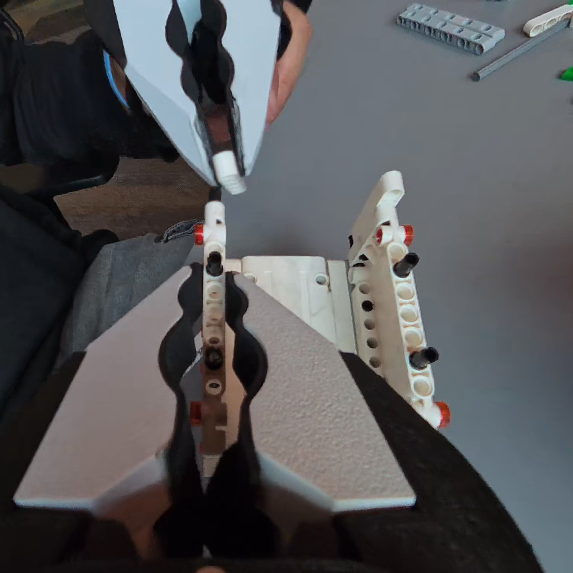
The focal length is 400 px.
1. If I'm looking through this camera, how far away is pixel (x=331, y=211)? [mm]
approximately 261 mm
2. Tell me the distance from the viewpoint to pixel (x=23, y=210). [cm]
approximately 39.2 cm
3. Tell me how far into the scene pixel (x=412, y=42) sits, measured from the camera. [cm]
approximately 33.8 cm
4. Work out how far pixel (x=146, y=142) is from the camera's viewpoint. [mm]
approximately 346 mm
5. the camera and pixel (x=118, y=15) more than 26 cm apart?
no
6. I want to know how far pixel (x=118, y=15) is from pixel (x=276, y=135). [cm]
approximately 16.0 cm
